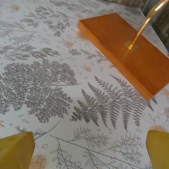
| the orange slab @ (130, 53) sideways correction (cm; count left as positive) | -8.4 |
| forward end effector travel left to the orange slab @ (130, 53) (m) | 0.207 |
